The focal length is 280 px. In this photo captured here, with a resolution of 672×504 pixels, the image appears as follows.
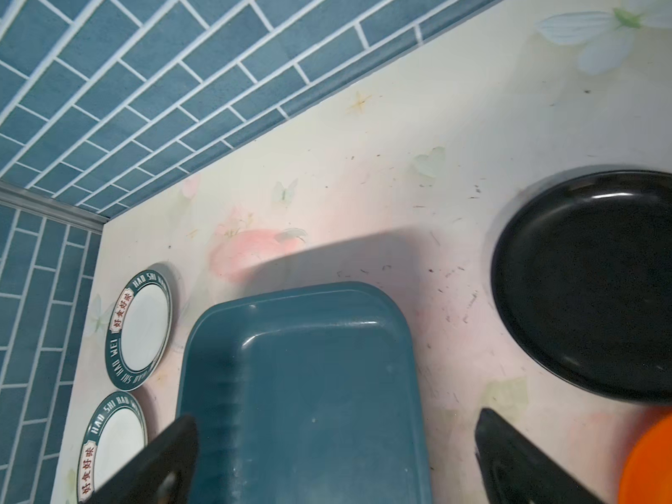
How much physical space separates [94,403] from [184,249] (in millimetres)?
312

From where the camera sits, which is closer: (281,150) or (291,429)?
(291,429)

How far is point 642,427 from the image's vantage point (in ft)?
0.60

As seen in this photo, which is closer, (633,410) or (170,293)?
(633,410)

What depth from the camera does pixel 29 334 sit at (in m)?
0.55

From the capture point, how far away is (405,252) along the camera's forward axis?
29.4cm

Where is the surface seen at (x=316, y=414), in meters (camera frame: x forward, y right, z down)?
(0.285, -0.020, 0.157)

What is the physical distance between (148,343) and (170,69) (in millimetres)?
390

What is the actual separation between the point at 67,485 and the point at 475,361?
2.266ft

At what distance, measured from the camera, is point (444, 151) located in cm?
30.6

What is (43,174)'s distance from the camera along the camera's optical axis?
0.55 meters

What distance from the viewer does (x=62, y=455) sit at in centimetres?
49.8

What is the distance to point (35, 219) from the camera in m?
0.60

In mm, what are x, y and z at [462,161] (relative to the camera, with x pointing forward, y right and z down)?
(292, 128, -84)

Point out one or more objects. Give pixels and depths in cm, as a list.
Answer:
- black plate [615,284]: 20.8 cm

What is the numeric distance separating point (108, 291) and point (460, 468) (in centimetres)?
66.9

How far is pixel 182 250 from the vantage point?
48.5cm

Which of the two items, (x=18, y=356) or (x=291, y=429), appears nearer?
(x=291, y=429)
